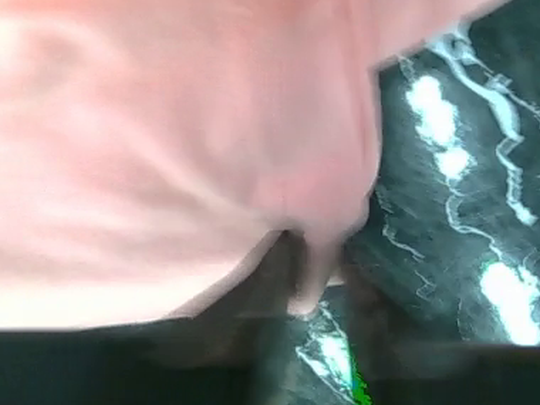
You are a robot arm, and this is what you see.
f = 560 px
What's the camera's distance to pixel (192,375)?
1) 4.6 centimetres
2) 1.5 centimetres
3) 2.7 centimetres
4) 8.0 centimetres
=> 1)
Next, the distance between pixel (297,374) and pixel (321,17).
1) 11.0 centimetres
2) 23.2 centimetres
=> 1)
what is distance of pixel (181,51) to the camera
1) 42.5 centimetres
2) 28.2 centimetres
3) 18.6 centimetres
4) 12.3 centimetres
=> 4)
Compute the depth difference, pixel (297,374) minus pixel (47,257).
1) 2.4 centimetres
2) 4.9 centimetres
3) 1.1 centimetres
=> 1)
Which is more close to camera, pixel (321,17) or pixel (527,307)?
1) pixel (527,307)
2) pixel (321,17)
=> 2)
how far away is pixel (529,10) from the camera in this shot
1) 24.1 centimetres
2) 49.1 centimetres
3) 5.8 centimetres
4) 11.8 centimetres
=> 4)
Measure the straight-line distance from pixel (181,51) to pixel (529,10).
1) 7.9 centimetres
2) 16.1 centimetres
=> 1)
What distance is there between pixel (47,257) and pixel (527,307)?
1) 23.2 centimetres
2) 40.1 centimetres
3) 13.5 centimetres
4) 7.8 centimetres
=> 3)
